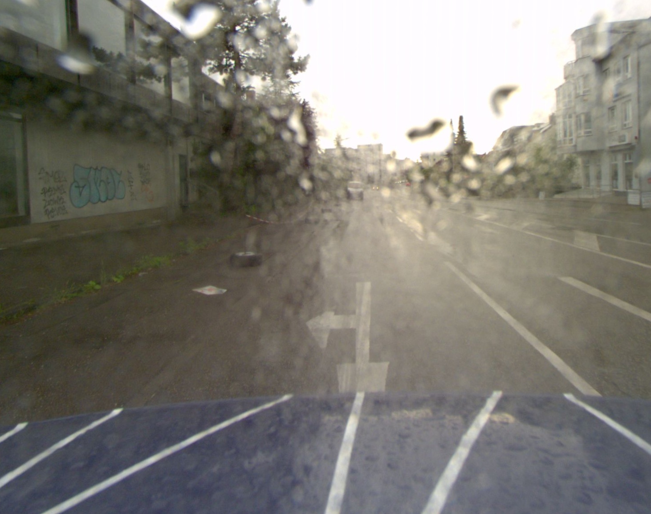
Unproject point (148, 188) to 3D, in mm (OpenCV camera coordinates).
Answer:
(-6723, -2692, 16068)

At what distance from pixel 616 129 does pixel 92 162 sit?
1223 inches

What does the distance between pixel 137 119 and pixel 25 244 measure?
487cm

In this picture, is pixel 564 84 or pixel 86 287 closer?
pixel 86 287

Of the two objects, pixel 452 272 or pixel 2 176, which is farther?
pixel 2 176

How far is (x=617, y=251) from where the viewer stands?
8.43 m

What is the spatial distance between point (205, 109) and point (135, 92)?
888 cm

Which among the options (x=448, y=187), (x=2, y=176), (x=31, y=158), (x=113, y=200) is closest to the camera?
(x=31, y=158)

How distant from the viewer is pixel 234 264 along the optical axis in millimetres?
7909

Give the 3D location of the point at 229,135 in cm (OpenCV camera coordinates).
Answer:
(-497, -637, 2104)

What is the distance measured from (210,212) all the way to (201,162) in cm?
430

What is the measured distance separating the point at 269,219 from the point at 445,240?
1003 cm

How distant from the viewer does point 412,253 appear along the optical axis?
9751mm

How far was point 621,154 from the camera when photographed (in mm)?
24081

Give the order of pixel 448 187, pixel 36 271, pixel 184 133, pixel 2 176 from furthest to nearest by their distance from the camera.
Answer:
pixel 448 187 → pixel 184 133 → pixel 2 176 → pixel 36 271

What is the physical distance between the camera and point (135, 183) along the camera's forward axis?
49.9 ft

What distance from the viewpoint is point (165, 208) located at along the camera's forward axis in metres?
17.4

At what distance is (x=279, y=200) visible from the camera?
28.3m

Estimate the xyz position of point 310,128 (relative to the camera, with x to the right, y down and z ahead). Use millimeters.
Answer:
(-1059, -9553, 29255)

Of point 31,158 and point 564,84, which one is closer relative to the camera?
point 31,158

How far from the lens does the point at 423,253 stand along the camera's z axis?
963cm

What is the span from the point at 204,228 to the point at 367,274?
936cm

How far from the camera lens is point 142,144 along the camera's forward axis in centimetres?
1543
